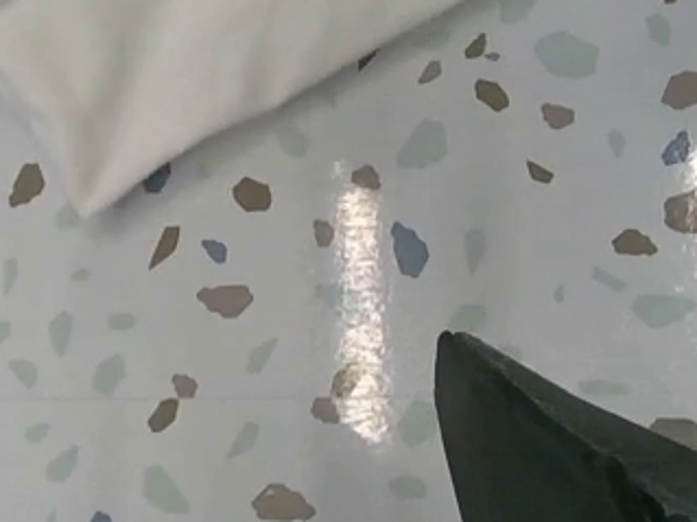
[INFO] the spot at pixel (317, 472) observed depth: 11.1 inches
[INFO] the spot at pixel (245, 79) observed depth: 11.5 inches
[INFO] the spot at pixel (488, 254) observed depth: 11.3 inches
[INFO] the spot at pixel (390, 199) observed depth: 11.7 inches
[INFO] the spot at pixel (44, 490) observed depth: 11.8 inches
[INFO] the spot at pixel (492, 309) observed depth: 11.1 inches
